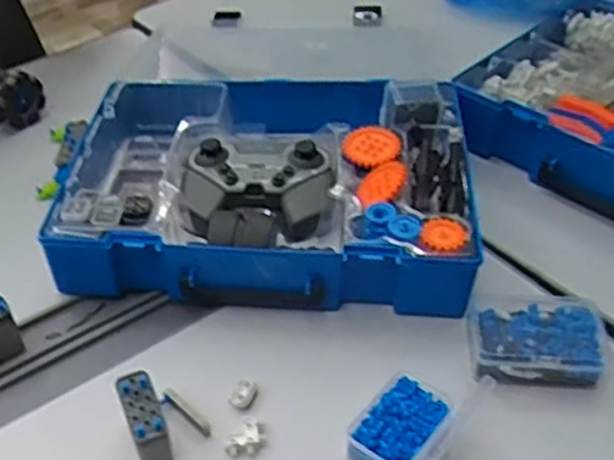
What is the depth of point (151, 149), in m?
0.643
